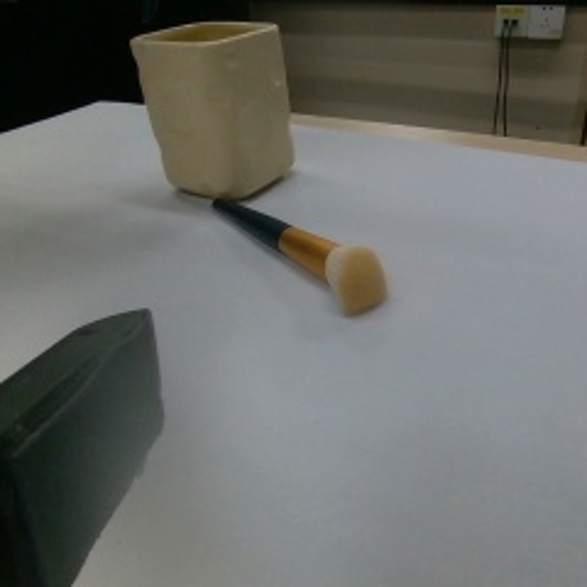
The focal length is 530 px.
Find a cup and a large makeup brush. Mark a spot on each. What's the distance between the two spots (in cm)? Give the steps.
Cup: at (211, 72), depth: about 33.1 cm
Large makeup brush: at (341, 262), depth: about 26.5 cm
Offset across the image: about 14.9 cm
Depth offset = 33.1 - 26.5 = 6.6 cm
Total distance = sqrt(offset across the image^2 + depth offset^2) = sqrt(14.9^2 + 6.6^2) = 16.3 cm
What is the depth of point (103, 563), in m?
0.166
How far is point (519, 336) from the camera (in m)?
0.248
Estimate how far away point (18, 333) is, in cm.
26.8
